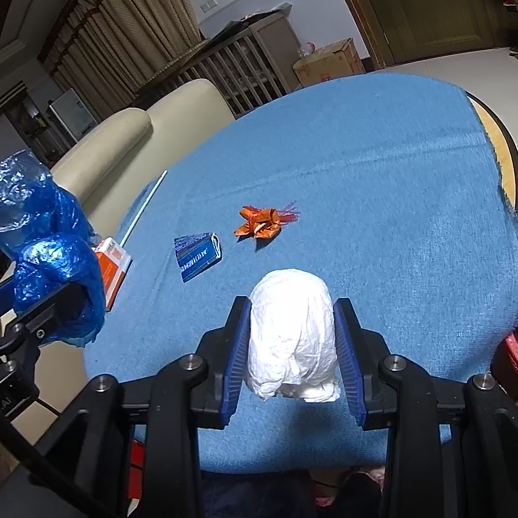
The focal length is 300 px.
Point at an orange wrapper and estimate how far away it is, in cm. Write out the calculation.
Location: (263, 223)
Opposite edges: (265, 208), (266, 239)
Apparent size = sqrt((266 - 265)^2 + (239 - 208)^2) = 31 px
Actual size: about 4.0 cm
Depth = focal length * actual size / apparent size = 300 * 4.0 / 31 = 38.7 cm
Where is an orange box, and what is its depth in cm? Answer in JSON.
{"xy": [112, 259], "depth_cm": 51.5}
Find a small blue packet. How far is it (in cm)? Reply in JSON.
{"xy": [198, 252], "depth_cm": 42.5}
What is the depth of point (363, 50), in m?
2.296
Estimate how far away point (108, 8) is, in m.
2.354
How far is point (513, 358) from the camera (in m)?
0.195
